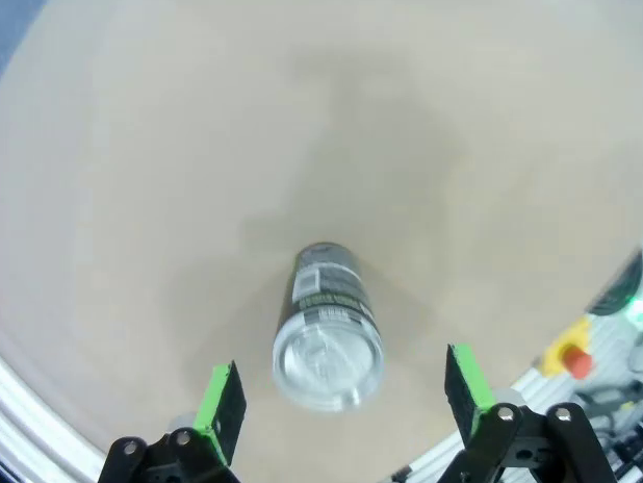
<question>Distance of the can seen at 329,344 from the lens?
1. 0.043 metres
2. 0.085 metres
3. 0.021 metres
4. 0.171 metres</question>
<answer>4</answer>
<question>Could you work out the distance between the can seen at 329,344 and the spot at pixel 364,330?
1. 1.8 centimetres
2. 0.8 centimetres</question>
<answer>1</answer>
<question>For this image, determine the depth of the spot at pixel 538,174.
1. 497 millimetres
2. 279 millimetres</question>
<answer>2</answer>
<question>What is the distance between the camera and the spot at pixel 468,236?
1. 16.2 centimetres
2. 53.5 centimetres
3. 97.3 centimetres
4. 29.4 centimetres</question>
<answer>4</answer>
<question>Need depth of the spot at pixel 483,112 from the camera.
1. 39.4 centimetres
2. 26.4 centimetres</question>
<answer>2</answer>
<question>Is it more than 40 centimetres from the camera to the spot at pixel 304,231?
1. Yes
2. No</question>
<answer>2</answer>
